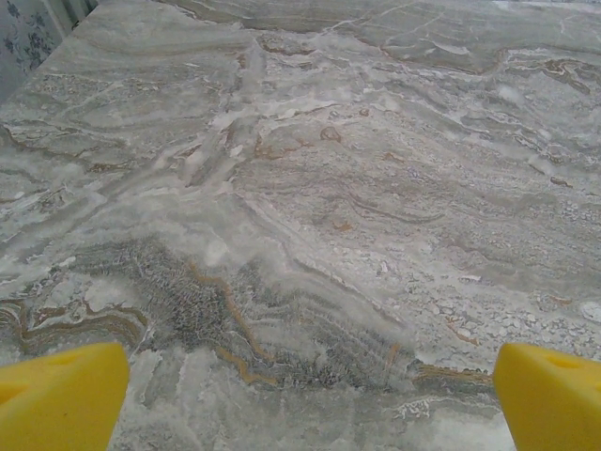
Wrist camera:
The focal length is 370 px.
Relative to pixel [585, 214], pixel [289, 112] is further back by 0.056 metres.
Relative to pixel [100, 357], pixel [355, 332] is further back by 0.077 metres.
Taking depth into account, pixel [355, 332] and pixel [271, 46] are 0.252 metres apart.
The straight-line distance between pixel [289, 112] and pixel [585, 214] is 0.187 metres.
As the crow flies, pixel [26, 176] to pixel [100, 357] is 0.191 metres.
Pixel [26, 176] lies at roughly 0.218 metres from the camera.
